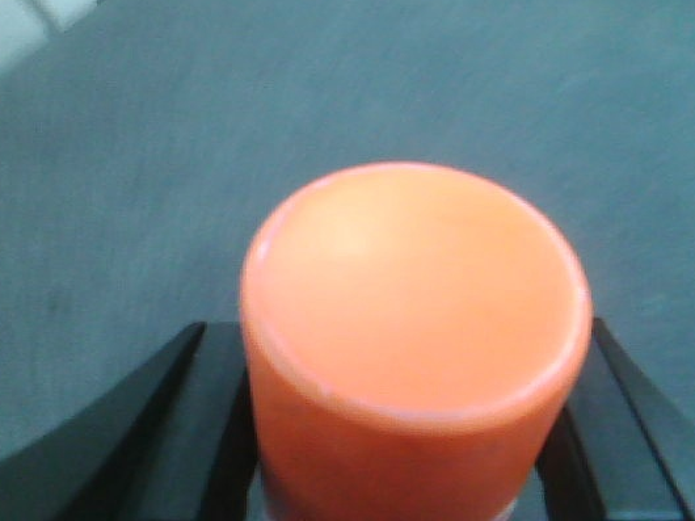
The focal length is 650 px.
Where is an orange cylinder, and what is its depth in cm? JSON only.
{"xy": [416, 311], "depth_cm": 8.0}
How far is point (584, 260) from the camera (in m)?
0.236
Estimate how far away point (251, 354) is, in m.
0.082
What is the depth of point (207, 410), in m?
0.087
